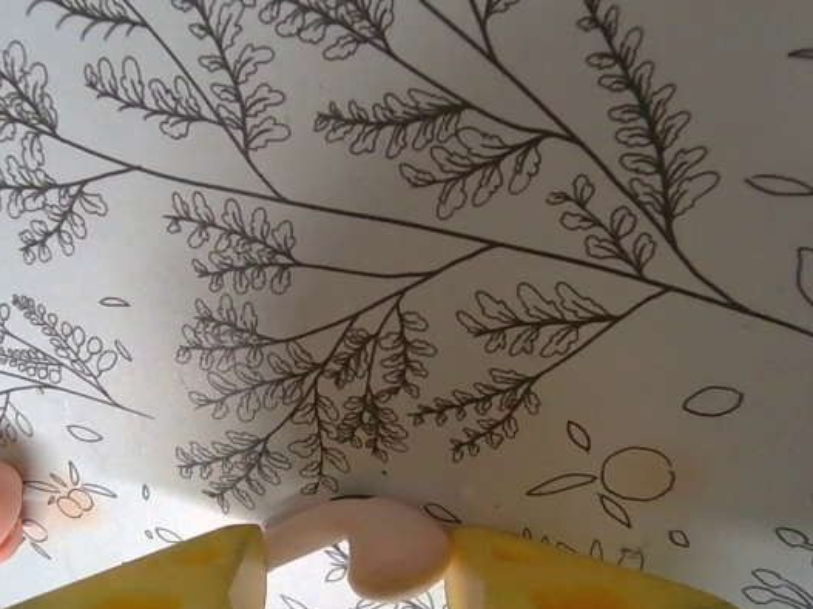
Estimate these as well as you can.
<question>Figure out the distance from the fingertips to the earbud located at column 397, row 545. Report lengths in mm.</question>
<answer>9 mm</answer>
